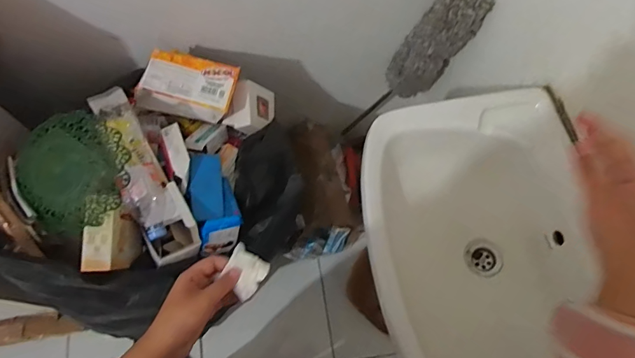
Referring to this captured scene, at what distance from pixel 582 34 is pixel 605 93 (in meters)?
0.101

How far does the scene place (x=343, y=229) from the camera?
127.2 centimetres

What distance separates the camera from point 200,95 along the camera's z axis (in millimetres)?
833

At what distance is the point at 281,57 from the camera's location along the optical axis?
104.3 cm

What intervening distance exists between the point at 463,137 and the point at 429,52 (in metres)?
0.349

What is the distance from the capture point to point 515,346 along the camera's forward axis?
2.354ft

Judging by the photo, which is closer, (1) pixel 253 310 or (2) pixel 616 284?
(2) pixel 616 284

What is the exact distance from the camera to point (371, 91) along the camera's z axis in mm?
1166

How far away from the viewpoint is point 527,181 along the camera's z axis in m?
0.697

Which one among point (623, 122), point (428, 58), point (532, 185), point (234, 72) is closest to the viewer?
point (623, 122)

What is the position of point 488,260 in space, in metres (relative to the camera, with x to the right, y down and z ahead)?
(0.308, 0.146, 0.748)

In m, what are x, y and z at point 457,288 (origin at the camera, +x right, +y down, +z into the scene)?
(0.258, 0.203, 0.770)

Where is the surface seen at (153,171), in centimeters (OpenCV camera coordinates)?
(-31.0, -1.4, 78.5)

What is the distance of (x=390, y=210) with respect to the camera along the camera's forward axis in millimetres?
764

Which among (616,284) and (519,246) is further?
(519,246)

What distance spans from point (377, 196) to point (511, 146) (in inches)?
9.51

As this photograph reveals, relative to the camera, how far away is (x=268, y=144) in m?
0.856

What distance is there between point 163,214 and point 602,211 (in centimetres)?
71.1

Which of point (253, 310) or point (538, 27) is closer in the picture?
point (538, 27)

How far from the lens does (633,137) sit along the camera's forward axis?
55.4 centimetres

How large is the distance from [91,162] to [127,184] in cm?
10.4

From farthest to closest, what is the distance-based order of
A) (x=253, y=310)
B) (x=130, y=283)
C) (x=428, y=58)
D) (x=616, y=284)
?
(x=253, y=310), (x=428, y=58), (x=130, y=283), (x=616, y=284)

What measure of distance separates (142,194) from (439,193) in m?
0.536
